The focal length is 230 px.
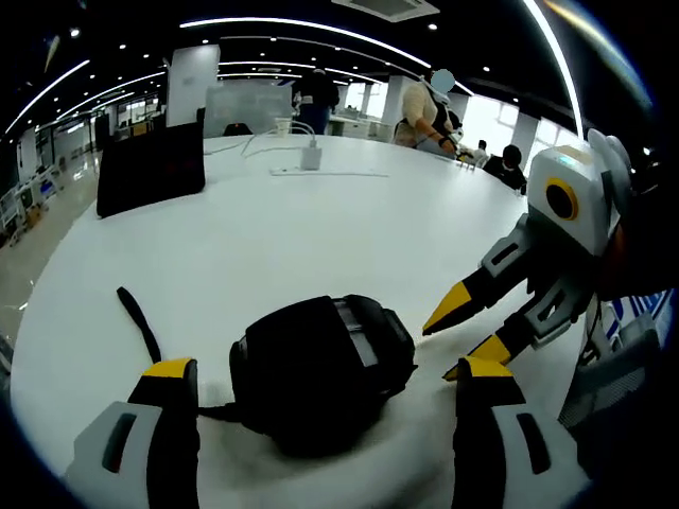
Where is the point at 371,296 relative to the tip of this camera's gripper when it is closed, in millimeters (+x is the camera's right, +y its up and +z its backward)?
(33, 22, -100)

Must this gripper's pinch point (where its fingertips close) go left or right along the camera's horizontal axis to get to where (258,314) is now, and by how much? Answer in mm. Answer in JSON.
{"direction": "left", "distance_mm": 67}

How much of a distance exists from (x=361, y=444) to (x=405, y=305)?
5.43 inches

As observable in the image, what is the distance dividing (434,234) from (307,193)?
0.746 ft

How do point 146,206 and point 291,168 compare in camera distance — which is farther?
point 291,168

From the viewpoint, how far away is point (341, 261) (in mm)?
250

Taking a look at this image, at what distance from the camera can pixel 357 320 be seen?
0.253ft

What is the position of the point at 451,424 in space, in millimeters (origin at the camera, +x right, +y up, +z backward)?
(90, -128, -120)

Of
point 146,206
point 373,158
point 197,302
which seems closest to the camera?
point 197,302

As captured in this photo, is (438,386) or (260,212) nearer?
(438,386)

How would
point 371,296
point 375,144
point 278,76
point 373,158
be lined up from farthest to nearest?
1. point 278,76
2. point 375,144
3. point 373,158
4. point 371,296

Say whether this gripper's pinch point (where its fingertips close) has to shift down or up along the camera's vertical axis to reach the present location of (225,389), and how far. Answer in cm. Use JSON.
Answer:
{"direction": "down", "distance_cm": 2.9}

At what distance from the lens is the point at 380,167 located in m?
0.63

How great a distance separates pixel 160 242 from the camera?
0.22m

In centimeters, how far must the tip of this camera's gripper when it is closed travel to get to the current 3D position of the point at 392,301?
11.3

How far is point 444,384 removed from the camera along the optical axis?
0.15 meters

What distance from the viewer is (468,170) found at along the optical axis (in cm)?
113.0

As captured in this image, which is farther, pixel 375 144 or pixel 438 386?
pixel 375 144

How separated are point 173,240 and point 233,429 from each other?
0.23 metres

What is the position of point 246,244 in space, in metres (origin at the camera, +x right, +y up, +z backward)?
(-0.101, 0.017, -0.246)

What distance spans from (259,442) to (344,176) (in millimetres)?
501

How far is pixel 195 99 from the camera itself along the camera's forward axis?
2832 mm

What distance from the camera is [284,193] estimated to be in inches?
14.60

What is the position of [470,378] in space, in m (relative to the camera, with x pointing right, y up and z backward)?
(0.063, -0.055, -0.079)

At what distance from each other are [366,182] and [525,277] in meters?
0.41

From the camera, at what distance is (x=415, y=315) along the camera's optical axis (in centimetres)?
20.3

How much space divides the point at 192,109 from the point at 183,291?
471.8cm
